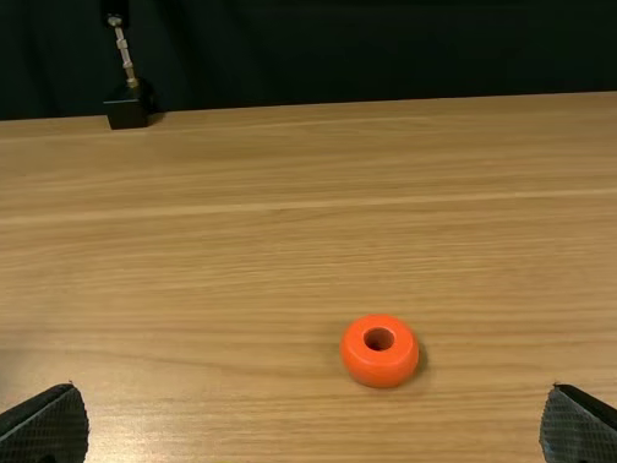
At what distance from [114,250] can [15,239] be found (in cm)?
9.6

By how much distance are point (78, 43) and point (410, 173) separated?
0.528 metres

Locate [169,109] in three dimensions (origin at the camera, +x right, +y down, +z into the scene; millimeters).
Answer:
(-215, -189, 740)

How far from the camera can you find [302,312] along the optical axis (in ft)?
1.026

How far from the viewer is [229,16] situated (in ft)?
2.165

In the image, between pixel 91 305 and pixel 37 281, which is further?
pixel 37 281

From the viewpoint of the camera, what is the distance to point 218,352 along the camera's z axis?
0.290 m

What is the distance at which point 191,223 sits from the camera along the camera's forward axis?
0.405 meters

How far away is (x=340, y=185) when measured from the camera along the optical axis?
0.440 metres

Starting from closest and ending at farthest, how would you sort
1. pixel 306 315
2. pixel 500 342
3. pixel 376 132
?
1. pixel 500 342
2. pixel 306 315
3. pixel 376 132

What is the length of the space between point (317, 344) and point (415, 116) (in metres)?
0.356

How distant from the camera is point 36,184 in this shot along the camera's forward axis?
1.570 feet

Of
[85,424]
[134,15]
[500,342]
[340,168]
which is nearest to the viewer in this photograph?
[85,424]

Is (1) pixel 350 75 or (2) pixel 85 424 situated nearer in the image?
(2) pixel 85 424

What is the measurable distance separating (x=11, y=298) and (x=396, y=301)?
27.4cm

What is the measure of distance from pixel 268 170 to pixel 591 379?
1.059 ft

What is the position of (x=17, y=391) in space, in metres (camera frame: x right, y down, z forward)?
(-0.170, 0.093, 0.274)

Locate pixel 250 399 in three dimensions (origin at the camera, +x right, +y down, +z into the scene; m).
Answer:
(-0.032, 0.093, 0.262)

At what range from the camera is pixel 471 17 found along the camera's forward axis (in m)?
0.635

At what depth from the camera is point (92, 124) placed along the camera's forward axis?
59.3 centimetres

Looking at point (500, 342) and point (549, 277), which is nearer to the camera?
point (500, 342)

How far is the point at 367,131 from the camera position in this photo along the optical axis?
53.3 centimetres

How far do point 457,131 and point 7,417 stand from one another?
51.2 centimetres
